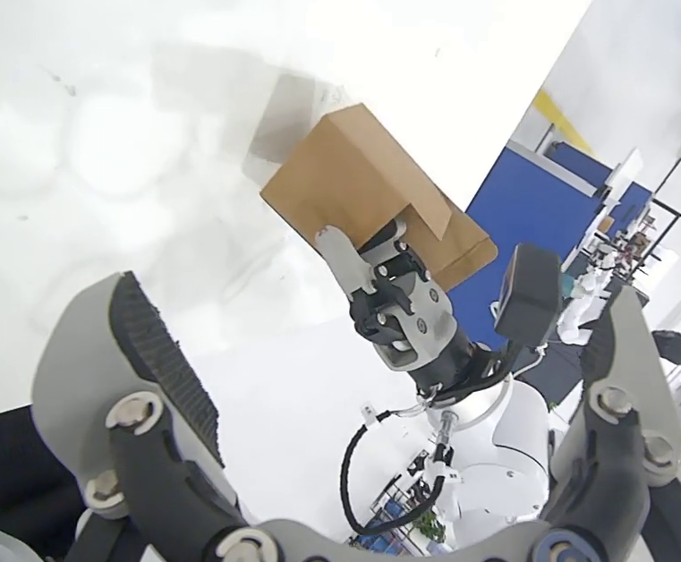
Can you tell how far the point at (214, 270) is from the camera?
39.3 cm

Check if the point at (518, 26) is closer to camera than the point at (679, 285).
yes

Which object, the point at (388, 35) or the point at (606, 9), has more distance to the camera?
the point at (606, 9)

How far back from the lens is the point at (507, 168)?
117.6 cm

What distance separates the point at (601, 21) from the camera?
222.9 cm

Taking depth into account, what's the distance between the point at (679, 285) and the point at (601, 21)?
592.2 cm

